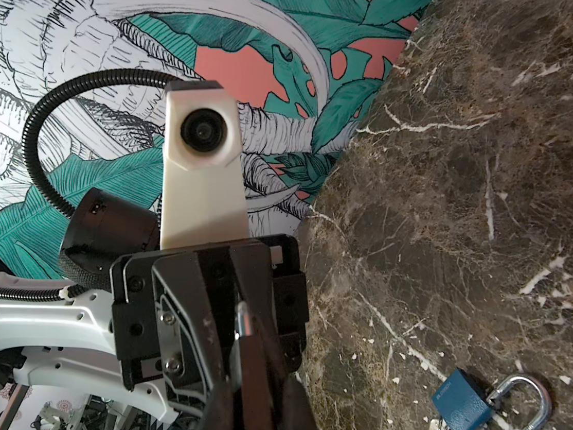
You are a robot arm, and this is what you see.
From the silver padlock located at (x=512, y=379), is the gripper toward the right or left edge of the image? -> left
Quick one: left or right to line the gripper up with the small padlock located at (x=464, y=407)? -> right
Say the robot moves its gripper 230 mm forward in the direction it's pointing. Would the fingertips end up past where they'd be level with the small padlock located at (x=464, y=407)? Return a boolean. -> true
